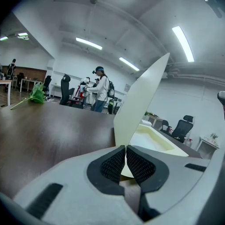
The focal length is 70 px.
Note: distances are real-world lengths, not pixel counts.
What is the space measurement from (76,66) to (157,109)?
4971mm

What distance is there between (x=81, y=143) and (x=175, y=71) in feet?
11.544

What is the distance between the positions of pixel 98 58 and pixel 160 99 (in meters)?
4.192

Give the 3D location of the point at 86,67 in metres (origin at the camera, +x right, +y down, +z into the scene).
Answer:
(-1.547, -2.531, 3.365)

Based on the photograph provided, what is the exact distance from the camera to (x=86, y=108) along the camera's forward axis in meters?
3.393

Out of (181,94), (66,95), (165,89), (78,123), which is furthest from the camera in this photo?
(165,89)

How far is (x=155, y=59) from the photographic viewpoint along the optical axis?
222.0cm

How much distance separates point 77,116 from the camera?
0.465 meters

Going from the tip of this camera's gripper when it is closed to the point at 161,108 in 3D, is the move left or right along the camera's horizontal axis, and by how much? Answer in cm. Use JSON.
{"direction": "right", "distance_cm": 235.5}

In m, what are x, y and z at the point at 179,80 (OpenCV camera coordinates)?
(3.001, -1.510, 1.934)

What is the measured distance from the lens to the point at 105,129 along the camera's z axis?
0.417 metres

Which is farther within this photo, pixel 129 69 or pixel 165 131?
pixel 129 69

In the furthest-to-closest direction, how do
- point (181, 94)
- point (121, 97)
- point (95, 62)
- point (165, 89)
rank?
point (121, 97) → point (95, 62) → point (165, 89) → point (181, 94)

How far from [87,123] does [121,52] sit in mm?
3714

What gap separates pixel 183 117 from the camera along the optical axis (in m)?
1.744

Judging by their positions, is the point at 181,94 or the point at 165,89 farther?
the point at 165,89

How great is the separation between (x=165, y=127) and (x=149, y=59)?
10.600 feet

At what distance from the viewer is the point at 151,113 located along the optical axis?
2.382m

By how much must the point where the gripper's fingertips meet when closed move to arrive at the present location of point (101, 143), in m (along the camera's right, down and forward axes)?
(-0.079, 0.083, 0.174)

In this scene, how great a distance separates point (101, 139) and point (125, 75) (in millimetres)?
4752

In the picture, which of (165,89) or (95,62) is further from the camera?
(95,62)

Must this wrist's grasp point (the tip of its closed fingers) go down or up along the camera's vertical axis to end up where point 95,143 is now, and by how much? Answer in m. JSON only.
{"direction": "down", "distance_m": 0.079}

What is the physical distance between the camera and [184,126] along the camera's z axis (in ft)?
3.848

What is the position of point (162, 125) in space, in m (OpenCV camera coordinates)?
(1.653, 0.442, 1.799)

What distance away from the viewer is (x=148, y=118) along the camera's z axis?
10.613ft

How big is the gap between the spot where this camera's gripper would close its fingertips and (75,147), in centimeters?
21.2
